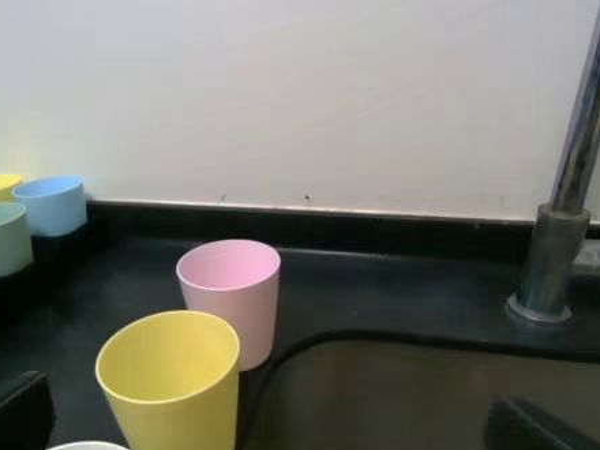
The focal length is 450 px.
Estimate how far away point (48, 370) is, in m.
0.358
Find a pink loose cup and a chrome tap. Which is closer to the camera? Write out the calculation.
Pink loose cup: at (229, 300), depth ≈ 30.0 cm
Chrome tap: at (578, 162), depth ≈ 34.8 cm
Depths: 30.0 < 34.8
Closer to the camera: pink loose cup
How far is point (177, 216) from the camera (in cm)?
54.2
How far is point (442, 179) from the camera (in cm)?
47.0
